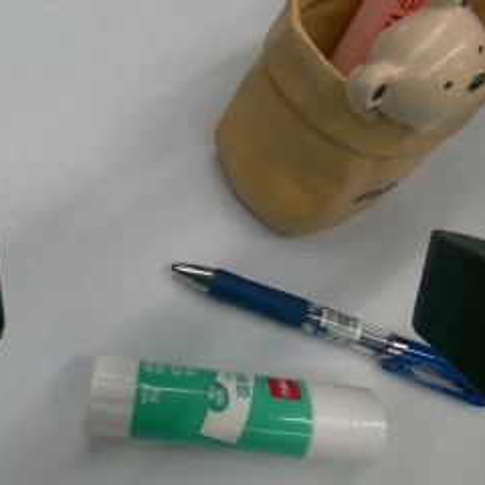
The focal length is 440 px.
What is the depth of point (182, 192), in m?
0.19
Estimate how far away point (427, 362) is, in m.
0.17
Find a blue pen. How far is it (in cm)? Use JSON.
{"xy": [411, 358], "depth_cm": 16.7}
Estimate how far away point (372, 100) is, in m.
0.10
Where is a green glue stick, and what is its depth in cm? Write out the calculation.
Pixel: (154, 399)
Edge pixels: (90, 394), (385, 428)
Size in the image = sqrt((385 - 90)^2 + (428 - 394)^2) = 297 px
Physical size ≈ 9.5 cm
Depth = focal length * physical size / size in the image = 440 * 9.5 / 297 = 14.1 cm
